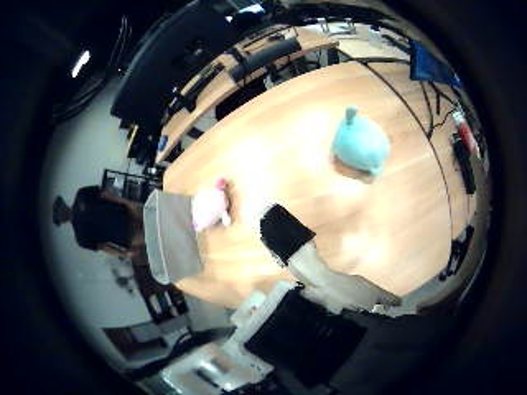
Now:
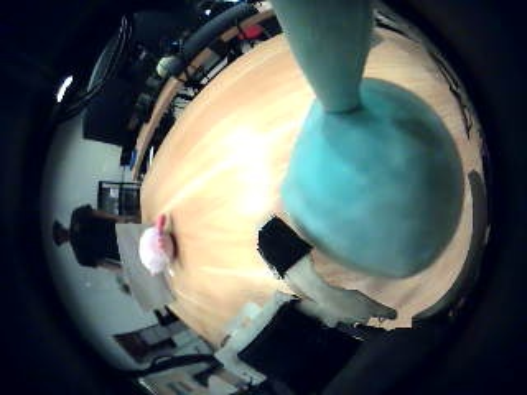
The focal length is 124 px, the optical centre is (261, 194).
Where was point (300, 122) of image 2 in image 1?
[330, 126]
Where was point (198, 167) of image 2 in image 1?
[265, 143]
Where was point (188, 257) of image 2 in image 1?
[245, 208]
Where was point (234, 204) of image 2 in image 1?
[297, 161]
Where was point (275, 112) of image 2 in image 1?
[318, 120]
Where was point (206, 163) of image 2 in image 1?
[273, 141]
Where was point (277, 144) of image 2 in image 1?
[320, 134]
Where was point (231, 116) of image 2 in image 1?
[291, 118]
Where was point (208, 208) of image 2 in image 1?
[275, 166]
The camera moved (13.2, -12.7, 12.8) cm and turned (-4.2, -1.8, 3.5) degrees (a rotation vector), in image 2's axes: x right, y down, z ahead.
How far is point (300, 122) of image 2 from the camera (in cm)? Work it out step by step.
In image 1: (330, 126)
Lens distortion: too large to triangulate
Depth ≈ 12.4 cm
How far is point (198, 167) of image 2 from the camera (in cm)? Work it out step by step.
In image 1: (265, 143)
Lens distortion: too large to triangulate
Depth ≈ 21.7 cm
